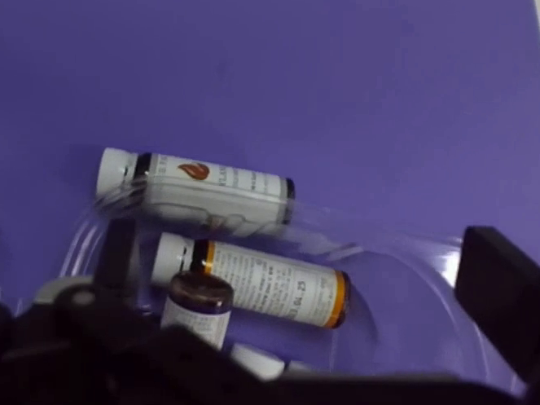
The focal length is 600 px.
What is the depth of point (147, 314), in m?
0.246
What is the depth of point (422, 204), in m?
0.262
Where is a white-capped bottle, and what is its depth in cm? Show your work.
Pixel: (296, 290)
Opposite edges: (155, 257), (349, 302)
Size in pixels = √((349 − 155)² + (302 − 257)²) = 199 px
Physical size ≈ 7.7 cm
Depth = focal length × physical size ÷ size in pixels = 600 × 7.7 ÷ 199 = 23.2 cm
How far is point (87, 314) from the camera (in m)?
0.110
